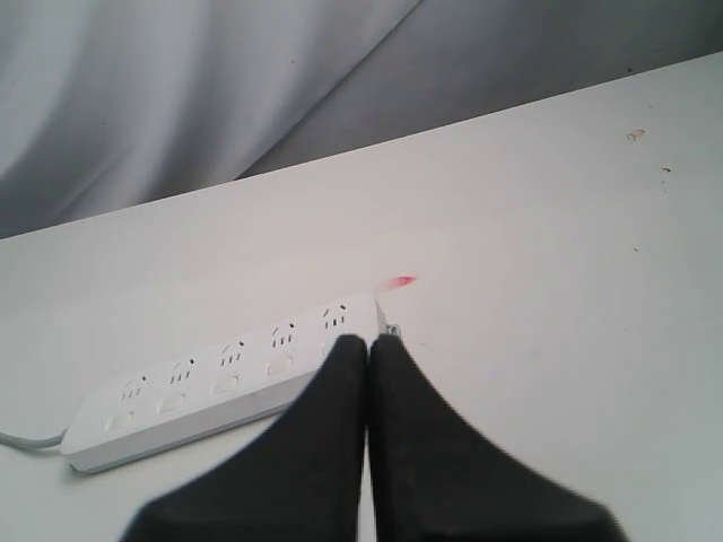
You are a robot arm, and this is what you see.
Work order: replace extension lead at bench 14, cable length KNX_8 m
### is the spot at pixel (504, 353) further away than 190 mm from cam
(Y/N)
Y

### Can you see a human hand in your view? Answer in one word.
No

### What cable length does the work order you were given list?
KNX_8 m

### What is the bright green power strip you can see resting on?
It's white, not green; a pale flat surface.

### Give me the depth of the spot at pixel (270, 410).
Around 384 mm

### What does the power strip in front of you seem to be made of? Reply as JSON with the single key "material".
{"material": "plastic"}

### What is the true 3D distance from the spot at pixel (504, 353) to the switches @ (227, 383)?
Around 190 mm

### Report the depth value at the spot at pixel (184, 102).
Around 736 mm

